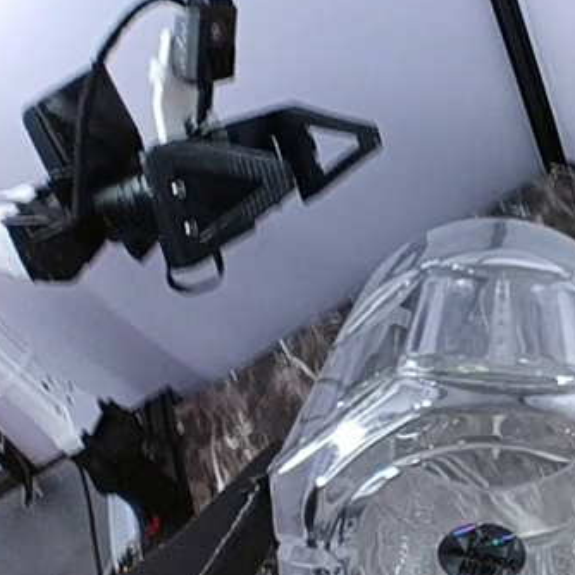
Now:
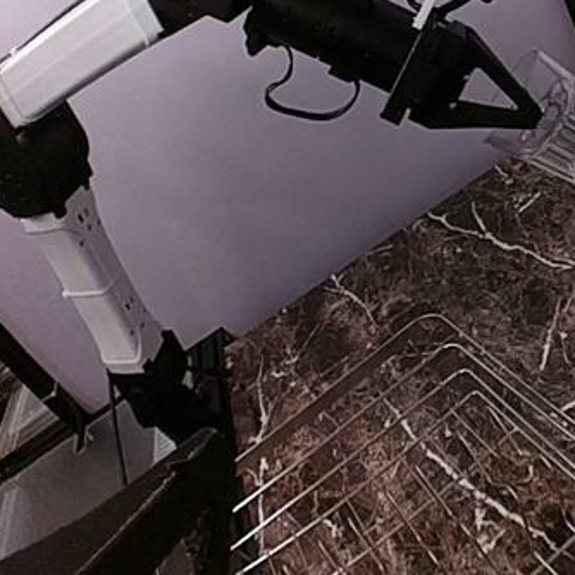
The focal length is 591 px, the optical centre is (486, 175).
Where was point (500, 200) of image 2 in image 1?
hidden
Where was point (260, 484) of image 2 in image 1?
hidden
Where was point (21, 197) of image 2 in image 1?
moved
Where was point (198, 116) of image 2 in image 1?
hidden
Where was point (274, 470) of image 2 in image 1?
hidden
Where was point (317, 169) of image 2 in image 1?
[268, 238]
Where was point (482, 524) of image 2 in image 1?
out of view
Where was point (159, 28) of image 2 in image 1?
moved
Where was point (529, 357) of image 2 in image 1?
hidden
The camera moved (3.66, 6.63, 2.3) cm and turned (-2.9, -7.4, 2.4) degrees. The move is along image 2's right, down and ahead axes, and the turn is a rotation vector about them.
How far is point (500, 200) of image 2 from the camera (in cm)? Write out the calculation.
Match in image 1: hidden, so can't triangulate
Depth by eye ≈ 77.3 cm
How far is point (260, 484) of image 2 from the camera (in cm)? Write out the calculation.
Match in image 1: hidden, so can't triangulate
Depth by eye ≈ 51.0 cm
